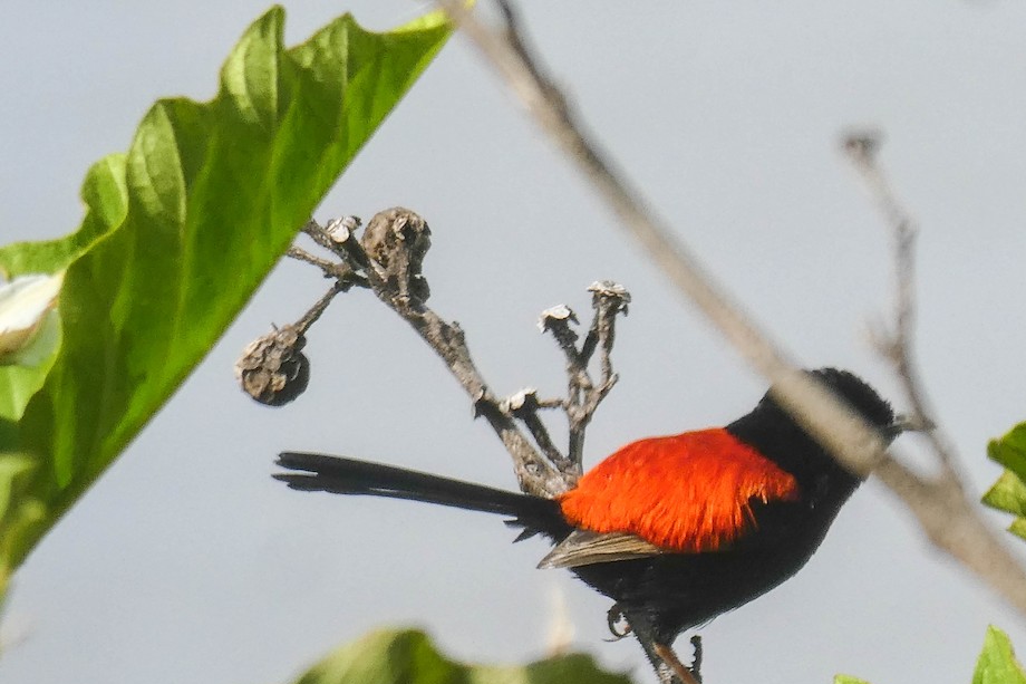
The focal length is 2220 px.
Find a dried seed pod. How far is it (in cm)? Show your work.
Position in the image: (274, 367)
Endpoints: (254, 400), (297, 329)
Size in the image = sqrt((297 - 254)**2 + (400 - 329)**2) = 83 px
Physical size ~ 1.3 cm
Depth = focal length * physical size / size in the image = 2220 * 1.3 / 83 = 34.8 cm
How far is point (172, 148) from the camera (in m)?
0.269
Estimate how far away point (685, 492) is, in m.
0.476
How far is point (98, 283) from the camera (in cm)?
26.4
